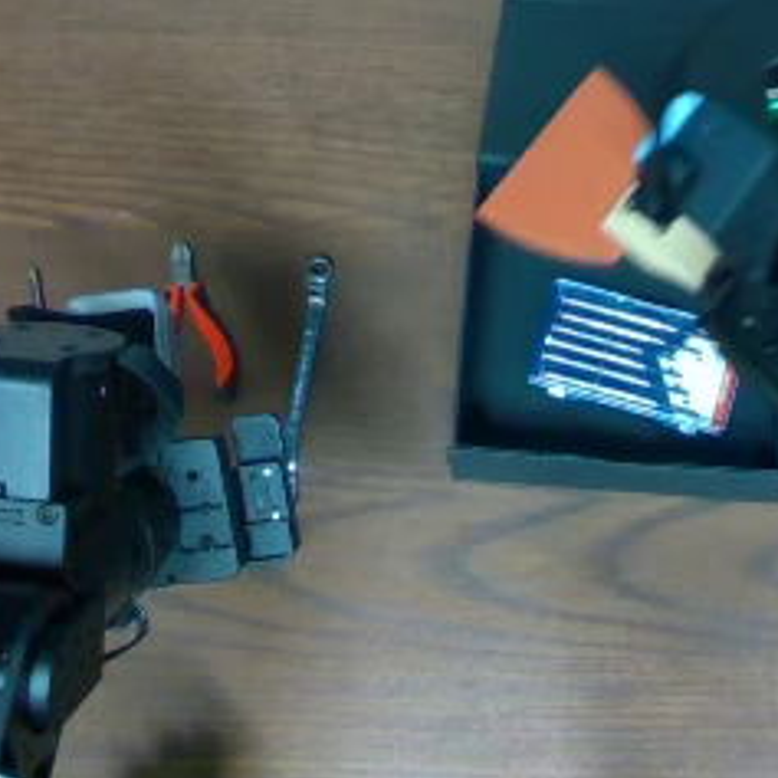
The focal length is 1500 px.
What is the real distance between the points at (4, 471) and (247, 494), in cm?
15.9
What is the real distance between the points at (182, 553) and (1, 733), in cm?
19.0
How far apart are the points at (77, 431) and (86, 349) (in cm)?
3.0
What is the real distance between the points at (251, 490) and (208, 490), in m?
0.025
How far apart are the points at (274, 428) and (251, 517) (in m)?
0.041
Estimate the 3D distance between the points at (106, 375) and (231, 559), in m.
0.137
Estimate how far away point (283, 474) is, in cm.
67.3
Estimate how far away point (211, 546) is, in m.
0.658
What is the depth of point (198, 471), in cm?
65.2
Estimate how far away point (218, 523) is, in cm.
65.6
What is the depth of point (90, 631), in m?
0.527
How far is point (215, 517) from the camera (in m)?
0.655
